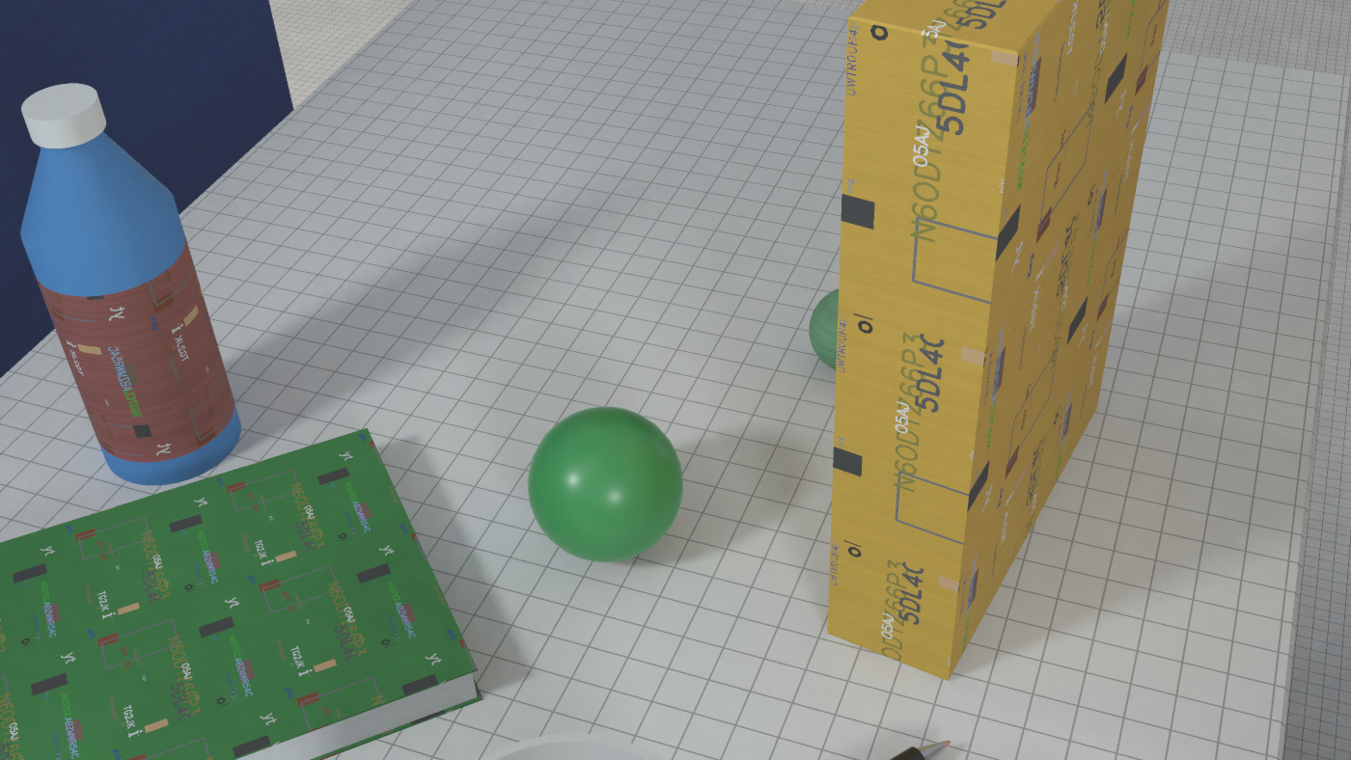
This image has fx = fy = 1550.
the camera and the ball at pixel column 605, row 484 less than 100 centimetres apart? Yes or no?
Yes.
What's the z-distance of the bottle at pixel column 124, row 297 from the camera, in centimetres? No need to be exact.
The depth of the bottle at pixel column 124, row 297 is 66 centimetres.
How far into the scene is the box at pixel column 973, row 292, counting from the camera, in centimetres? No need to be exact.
The distance between the lens and the box at pixel column 973, row 292 is 50 centimetres.
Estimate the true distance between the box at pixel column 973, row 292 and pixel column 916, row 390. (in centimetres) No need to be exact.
The box at pixel column 973, row 292 and pixel column 916, row 390 are 5 centimetres apart.
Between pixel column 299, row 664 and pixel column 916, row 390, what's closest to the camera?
Comparing pixel column 299, row 664 with pixel column 916, row 390, the nearer to the camera is pixel column 916, row 390.
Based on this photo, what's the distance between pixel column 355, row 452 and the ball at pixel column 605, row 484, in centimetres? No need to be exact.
The vector from pixel column 355, row 452 to the ball at pixel column 605, row 484 has a length of 14 centimetres.
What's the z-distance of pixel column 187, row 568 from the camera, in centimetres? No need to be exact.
The camera is separated from pixel column 187, row 568 by 66 centimetres.
